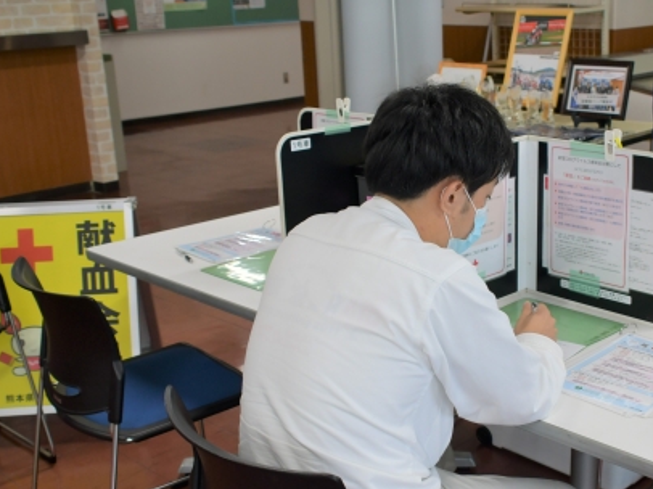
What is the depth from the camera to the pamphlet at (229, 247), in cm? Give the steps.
Edge pixels: (185, 258), (281, 236)
Real size across the line of sight ~ 28.8 cm
Size in pixels = sqrt((281 - 185)**2 + (258 - 236)**2) = 98 px
Focal length ~ 870 px
Depth = focal length * real size / size in pixels = 870 * 28.8 / 98 = 255.7 cm
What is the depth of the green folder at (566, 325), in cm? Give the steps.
Edge pixels: (502, 307), (612, 335)
Real size across the line of sight ~ 25.2 cm
Size in pixels = sqrt((612 - 502)**2 + (335 - 307)**2) = 114 px
Depth = focal length * real size / size in pixels = 870 * 25.2 / 114 = 192.3 cm
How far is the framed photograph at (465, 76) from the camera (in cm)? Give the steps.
Edge pixels: (438, 66), (485, 78)
Real size across the line of sight ~ 19.7 cm
Size in pixels = sqrt((485 - 438)**2 + (78 - 66)**2) = 49 px
Depth = focal length * real size / size in pixels = 870 * 19.7 / 49 = 349.8 cm
